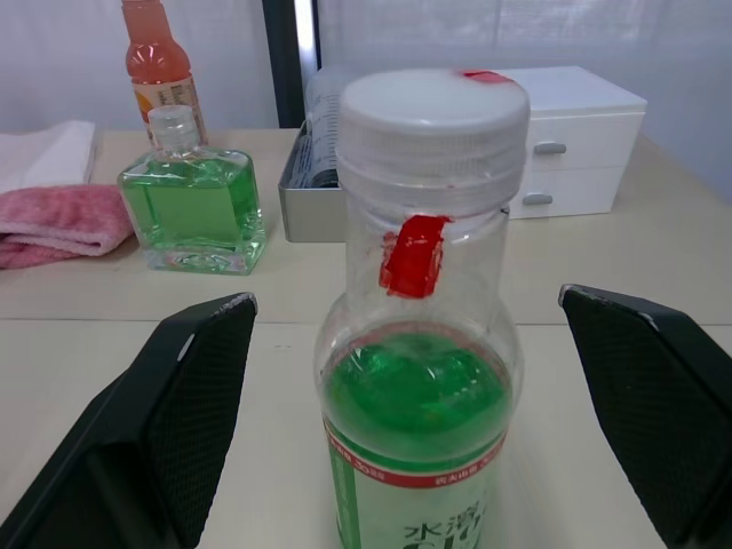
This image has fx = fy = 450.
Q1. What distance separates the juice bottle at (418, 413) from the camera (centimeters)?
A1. 11.4 cm

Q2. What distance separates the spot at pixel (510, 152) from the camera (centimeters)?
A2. 7.8 cm

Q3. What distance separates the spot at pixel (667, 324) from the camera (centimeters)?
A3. 7.1 cm

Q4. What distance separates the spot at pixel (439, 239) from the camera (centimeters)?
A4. 8.3 cm

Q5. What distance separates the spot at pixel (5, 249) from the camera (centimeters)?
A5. 37.2 cm

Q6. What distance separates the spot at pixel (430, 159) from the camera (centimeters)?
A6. 7.3 cm

